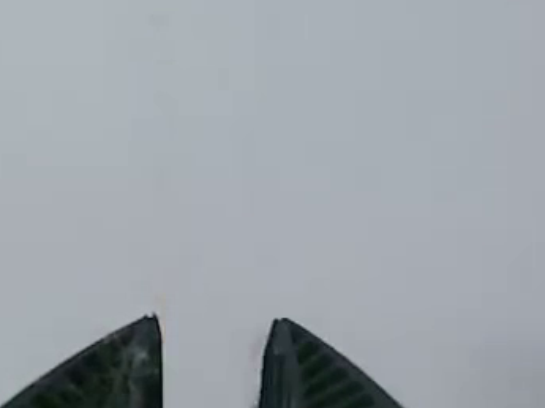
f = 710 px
The white wall near (204, 51) sits 327mm from the camera.
Between the white wall near (204, 51) and point (116, 181), the distance is 87mm.
Along the camera's viewing axis, point (116, 181) is 366mm out.
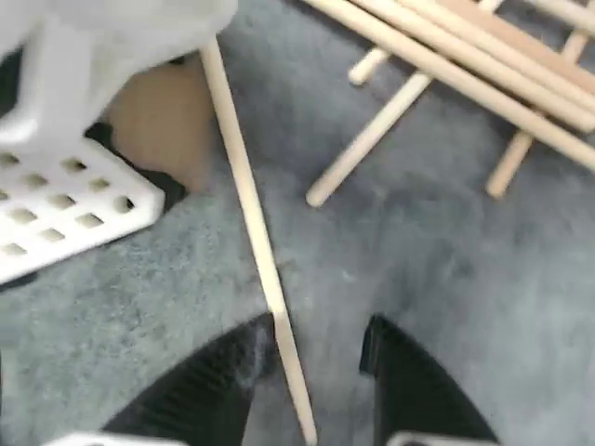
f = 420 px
The single chopstick near (246, 199) sits 130mm from the camera.
Between point (444, 123) and the single chopstick near (246, 199), the distance is 67mm.
Along the camera's viewing axis, point (444, 123) is 132mm out.
